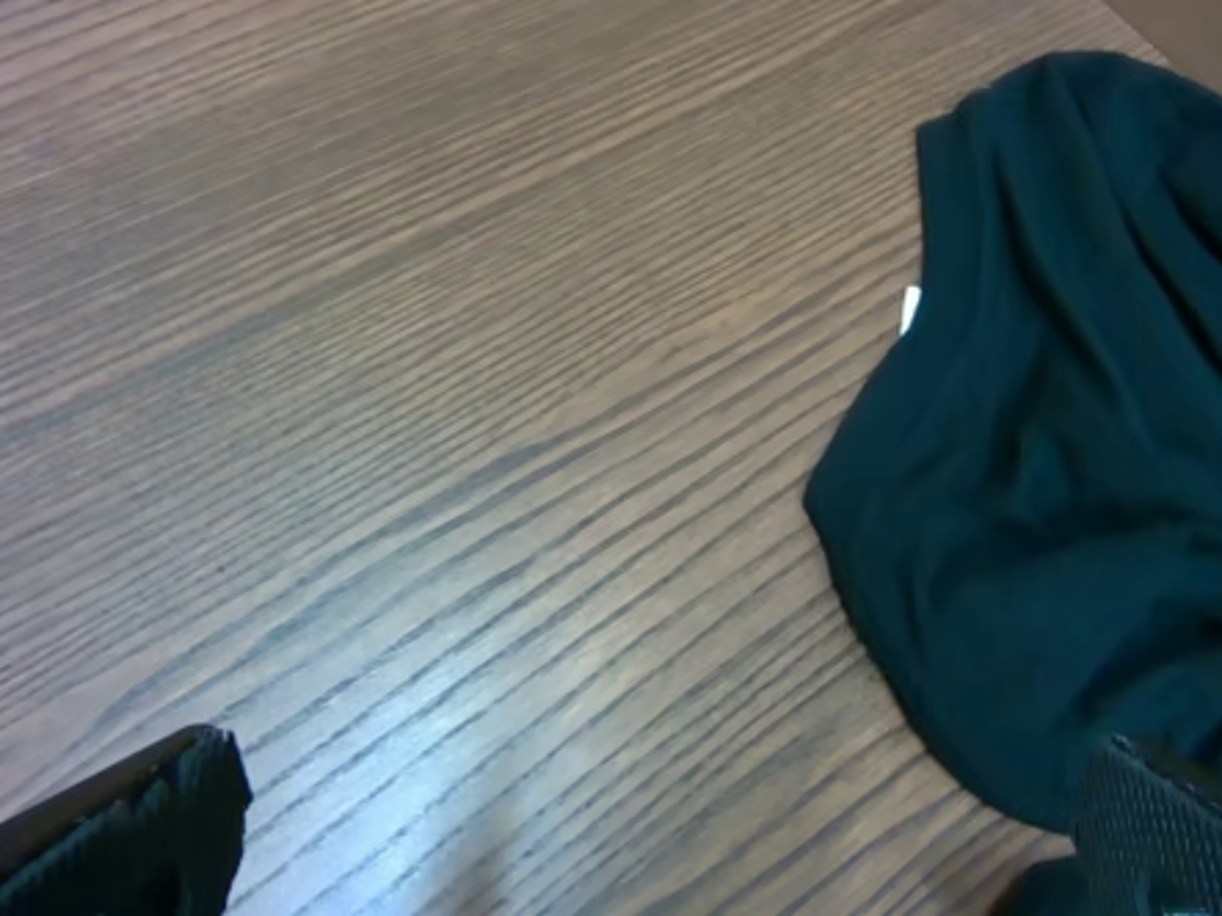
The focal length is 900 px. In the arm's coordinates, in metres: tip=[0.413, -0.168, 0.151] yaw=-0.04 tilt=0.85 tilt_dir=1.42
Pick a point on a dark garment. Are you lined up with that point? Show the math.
Dark garment: at (1179, 489)
Spot straight below the gripper: (586, 813)
Gap right in the picture ≈ 0.177 m
Gap up in the picture ≈ 0.094 m
Picture right, in the arm's axes = (cos(yaw), sin(yaw)) = (cos(-0.04), sin(-0.04)) = (0.999, -0.040)
Picture up, in the arm's axes = (-sin(yaw), cos(yaw)) = (0.040, 0.999)
Move = gap right * picture right + gap up * picture up = 0.177 * (0.999, -0.040) + 0.094 * (0.040, 0.999) = (0.181, 0.087) m
Goal = tip + move = (0.413, -0.168) + (0.181, 0.087) = (0.594, -0.081) m
Length of the move = sqrt(0.181^2 + 0.087^2) = 0.201 m
Lined up (within 0.02 m)? 0.201 >= 0.02, so no
